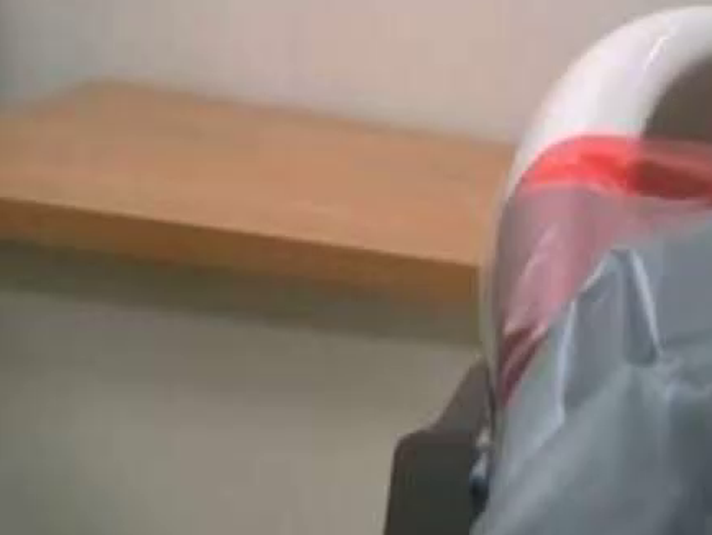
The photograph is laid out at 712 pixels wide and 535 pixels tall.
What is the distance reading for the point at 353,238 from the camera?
33.8cm

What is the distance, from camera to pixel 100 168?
38.5 cm

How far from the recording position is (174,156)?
1.399ft

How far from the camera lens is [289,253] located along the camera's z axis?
1.079 ft

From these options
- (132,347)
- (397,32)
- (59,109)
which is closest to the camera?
(132,347)

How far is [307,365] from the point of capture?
35.1 cm

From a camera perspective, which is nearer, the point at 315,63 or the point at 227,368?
the point at 227,368

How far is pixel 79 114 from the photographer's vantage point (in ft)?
1.65

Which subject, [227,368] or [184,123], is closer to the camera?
[227,368]

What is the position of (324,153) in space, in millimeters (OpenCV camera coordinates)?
(-18, -51, 493)

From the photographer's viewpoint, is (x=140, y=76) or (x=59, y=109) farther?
(x=140, y=76)

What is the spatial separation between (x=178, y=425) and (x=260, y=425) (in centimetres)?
3.5

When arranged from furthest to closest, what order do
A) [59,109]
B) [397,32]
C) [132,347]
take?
[397,32]
[59,109]
[132,347]

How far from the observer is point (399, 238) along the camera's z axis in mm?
347

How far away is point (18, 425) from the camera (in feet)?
1.17

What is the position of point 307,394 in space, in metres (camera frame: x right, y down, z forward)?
(-0.020, 0.042, 0.354)

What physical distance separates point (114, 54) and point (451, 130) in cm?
25.9

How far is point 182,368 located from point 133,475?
0.04 meters

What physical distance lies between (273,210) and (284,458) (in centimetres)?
8.2

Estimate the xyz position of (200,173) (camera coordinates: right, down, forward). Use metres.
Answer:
(-0.074, -0.034, 0.406)

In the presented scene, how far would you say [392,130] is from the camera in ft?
2.02

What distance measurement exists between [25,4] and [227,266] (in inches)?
14.95
